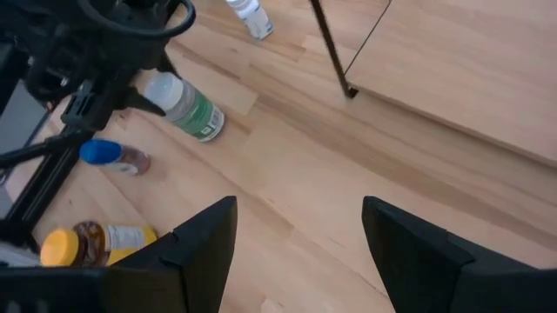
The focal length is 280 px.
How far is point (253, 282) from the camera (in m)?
0.37
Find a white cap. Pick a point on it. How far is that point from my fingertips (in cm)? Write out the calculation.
Where the fingertips would meet: pixel (303, 206), depth: about 10.9 cm
White cap: pixel (165, 85), depth: about 36.5 cm
Forward = object depth - fingertip depth = 36.5 - 10.9 = 25.6 cm
Right of the fingertips: about -15.3 cm
Down from the fingertips: about -11.2 cm
Total distance = sqrt(forward^2 + right^2 + down^2) = sqrt(25.6^2 + (-15.3)^2 + (-11.2)^2) = 31.9 cm
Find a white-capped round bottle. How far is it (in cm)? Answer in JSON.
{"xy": [258, 31], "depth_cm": 46.0}
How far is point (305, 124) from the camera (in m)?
0.40
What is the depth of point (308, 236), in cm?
35.4
